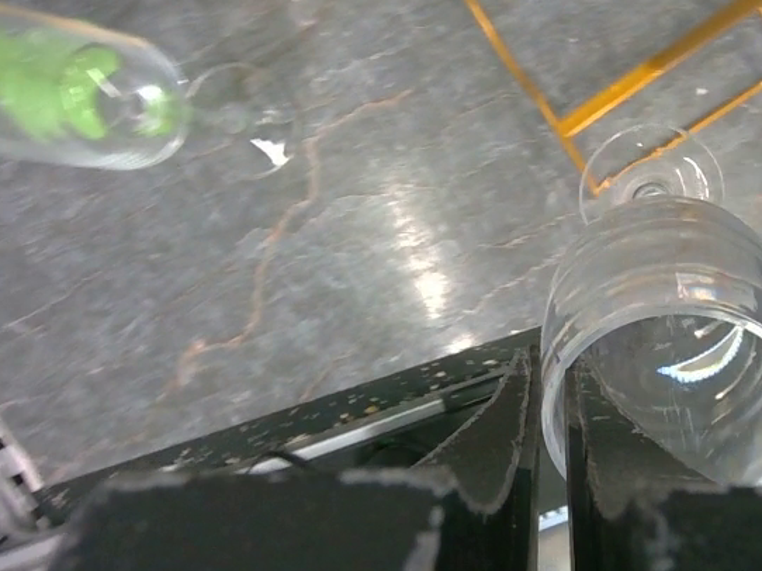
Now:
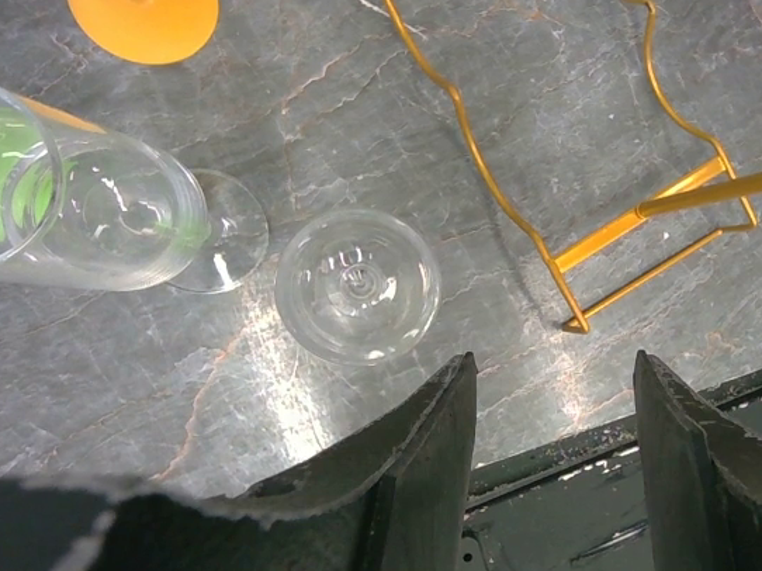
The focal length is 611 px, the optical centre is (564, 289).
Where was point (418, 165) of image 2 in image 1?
[429, 38]
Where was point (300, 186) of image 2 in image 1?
[320, 71]
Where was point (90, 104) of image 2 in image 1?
[133, 12]
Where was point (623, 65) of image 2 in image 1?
out of view
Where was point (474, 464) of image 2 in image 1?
[509, 331]
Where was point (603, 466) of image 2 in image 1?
hidden
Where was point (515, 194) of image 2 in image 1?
[530, 60]
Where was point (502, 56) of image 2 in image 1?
out of view
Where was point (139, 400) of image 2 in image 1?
[214, 274]
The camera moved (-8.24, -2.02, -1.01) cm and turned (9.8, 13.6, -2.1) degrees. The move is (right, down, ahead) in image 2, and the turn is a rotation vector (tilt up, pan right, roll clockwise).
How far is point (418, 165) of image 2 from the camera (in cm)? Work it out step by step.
Same point in image 1: (429, 38)
Lens distortion: small
With the camera's turn undone = (429, 38) rotated by (-9.8, -13.6, 2.1) degrees = (286, 131)
Parallax in x = 286 - 418 = -132 px
Pixels from centre = 286 - 564 = -278 px
Depth = (focal length * move right - pixels from centre * move ahead) / parallax = (611 * (-8.24) - (-278) * (-1.01)) / (-132) = (-5034.64 - 280.78) / (-132) = -5315.42 / (-132) = 40.3 cm
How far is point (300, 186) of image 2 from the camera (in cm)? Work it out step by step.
Same point in image 1: (320, 71)
Lens distortion: small
With the camera's turn undone = (320, 71) rotated by (-9.8, -13.6, 2.1) degrees = (156, 151)
Parallax in x = 156 - 300 = -144 px
Pixels from centre = 156 - 564 = -408 px
Depth = (focal length * move right - pixels from centre * move ahead) / parallax = (611 * (-8.24) - (-408) * (-1.01)) / (-144) = (-5034.64 - 412.08) / (-144) = -5446.72 / (-144) = 37.8 cm
